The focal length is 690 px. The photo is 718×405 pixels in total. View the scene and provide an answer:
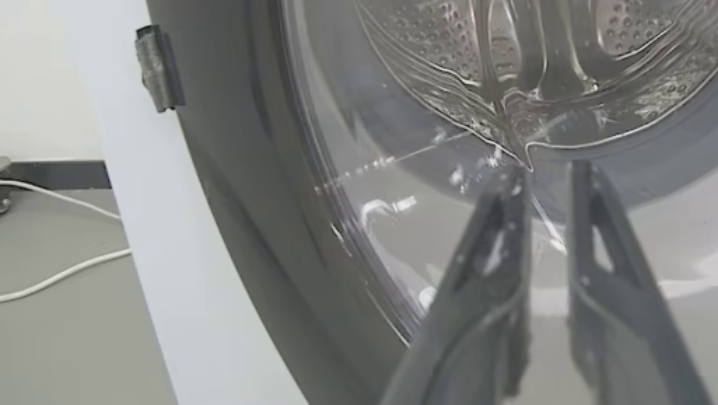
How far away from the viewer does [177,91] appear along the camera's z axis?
0.42 metres

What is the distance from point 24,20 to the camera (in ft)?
3.67

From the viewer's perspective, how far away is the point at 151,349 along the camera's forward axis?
92.1 cm

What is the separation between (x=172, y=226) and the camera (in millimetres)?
522

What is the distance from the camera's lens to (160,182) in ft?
1.65

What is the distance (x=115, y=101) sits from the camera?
475 millimetres
